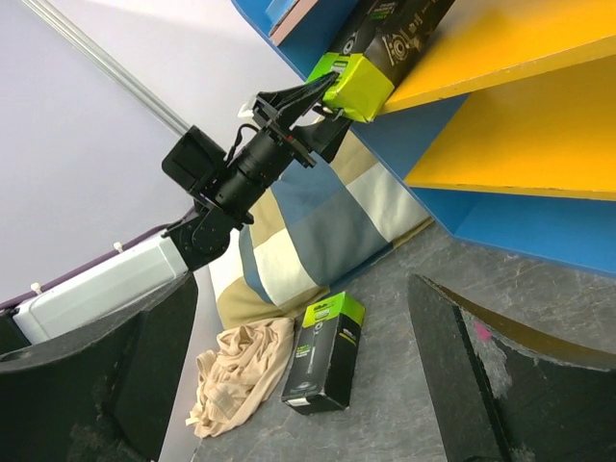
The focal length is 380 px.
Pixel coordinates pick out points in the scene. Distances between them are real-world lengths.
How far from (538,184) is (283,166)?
27.5cm

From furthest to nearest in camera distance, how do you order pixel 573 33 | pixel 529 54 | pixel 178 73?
pixel 178 73 → pixel 529 54 → pixel 573 33

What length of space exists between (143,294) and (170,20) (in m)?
0.67

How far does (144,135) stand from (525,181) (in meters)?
0.90

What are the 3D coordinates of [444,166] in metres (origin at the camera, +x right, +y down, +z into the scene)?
(0.180, -0.086, 0.491)

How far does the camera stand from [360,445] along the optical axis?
48.8 centimetres

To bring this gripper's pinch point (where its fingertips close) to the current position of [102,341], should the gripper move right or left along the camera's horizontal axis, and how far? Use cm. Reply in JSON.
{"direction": "left", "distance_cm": 4.4}

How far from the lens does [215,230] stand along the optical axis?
1.474 feet

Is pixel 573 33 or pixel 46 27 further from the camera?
pixel 46 27

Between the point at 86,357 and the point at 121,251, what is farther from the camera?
the point at 121,251

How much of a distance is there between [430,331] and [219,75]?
2.931ft

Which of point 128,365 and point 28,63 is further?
point 28,63

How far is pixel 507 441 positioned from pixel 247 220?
438mm

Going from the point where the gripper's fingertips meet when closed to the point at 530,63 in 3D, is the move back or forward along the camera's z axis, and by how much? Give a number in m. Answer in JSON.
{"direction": "forward", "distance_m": 0.094}

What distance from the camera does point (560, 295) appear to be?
419 millimetres

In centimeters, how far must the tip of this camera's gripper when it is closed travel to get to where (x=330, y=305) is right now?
51.8

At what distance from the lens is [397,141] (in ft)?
1.76

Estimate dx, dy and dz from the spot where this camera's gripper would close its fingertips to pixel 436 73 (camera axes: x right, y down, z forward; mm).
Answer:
(122, -167, 196)

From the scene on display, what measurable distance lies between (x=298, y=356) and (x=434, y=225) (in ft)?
1.08

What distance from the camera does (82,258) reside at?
2.653ft

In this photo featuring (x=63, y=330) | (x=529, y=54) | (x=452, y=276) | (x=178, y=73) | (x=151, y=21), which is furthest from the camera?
(x=178, y=73)

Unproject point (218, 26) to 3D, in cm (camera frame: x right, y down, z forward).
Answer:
(-18.9, -43.9, 79.7)

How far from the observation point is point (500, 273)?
49.7 centimetres

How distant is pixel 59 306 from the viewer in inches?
16.06

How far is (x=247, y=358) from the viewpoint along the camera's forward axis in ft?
2.55

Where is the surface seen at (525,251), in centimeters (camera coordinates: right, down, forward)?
(28.0, 2.5, 47.9)

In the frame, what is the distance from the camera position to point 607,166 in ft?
1.00
